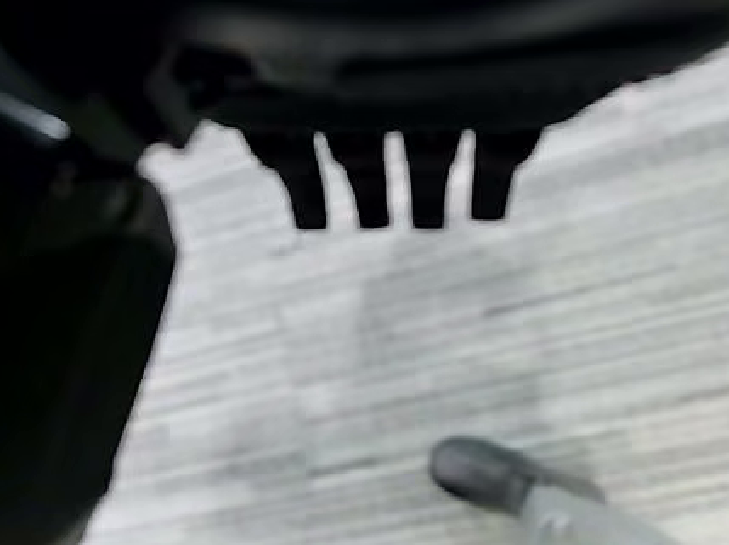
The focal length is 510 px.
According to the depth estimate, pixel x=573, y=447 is 22.1 inches from the camera.
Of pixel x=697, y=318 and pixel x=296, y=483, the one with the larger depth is pixel x=296, y=483.
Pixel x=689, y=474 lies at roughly 20.7 inches from the camera.
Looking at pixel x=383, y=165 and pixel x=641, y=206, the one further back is pixel x=641, y=206.
